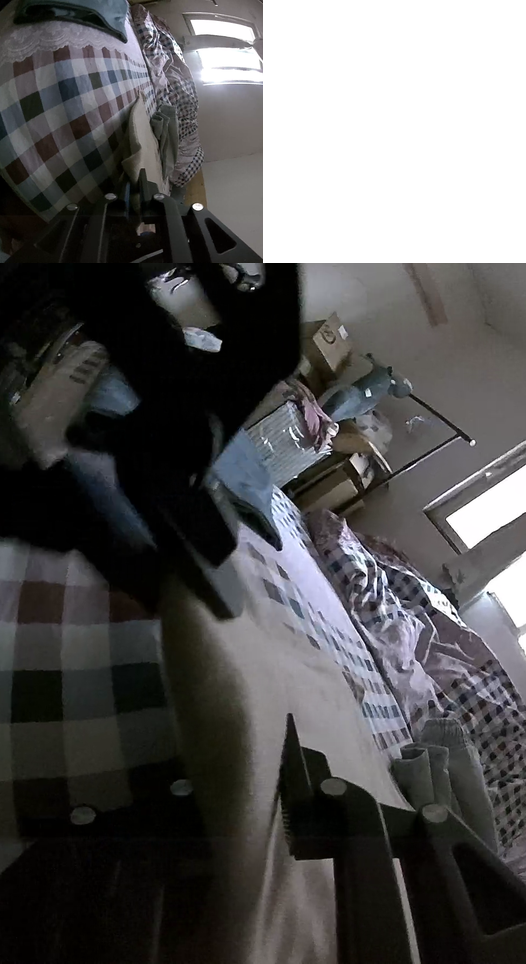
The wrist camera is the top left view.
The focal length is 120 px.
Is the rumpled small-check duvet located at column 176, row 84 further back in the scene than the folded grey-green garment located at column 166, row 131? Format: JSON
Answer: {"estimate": true}
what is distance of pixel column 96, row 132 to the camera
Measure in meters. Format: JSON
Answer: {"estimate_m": 0.166}
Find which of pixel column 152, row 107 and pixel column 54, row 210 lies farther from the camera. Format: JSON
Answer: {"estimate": "pixel column 152, row 107"}
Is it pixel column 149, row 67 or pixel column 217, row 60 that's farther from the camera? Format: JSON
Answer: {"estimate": "pixel column 217, row 60"}
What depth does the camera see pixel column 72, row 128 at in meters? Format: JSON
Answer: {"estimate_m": 0.139}
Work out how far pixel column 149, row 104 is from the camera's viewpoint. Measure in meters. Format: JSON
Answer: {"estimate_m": 0.544}
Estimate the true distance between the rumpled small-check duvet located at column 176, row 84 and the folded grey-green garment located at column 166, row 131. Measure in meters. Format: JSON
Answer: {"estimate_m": 0.500}
